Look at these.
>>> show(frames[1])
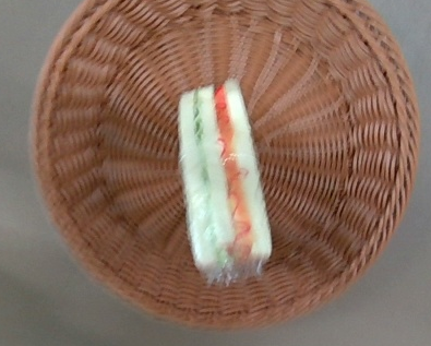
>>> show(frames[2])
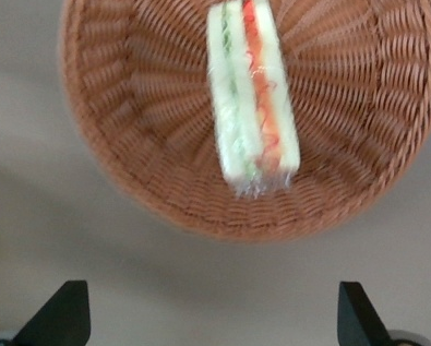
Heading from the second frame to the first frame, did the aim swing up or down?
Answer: up
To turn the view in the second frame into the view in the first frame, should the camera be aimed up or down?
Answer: up
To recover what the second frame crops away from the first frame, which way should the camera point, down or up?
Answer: up
